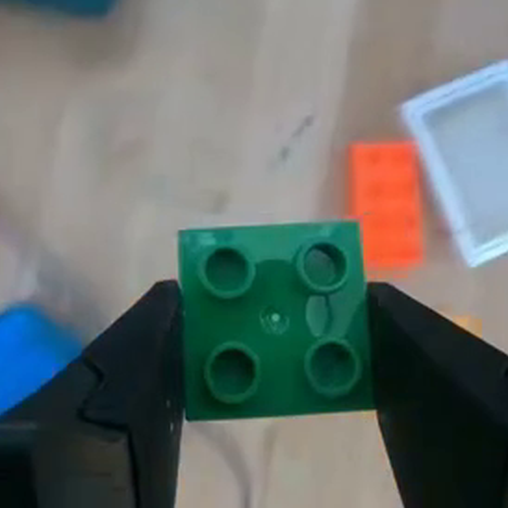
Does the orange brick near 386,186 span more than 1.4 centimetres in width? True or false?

True

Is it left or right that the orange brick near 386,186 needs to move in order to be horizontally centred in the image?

left

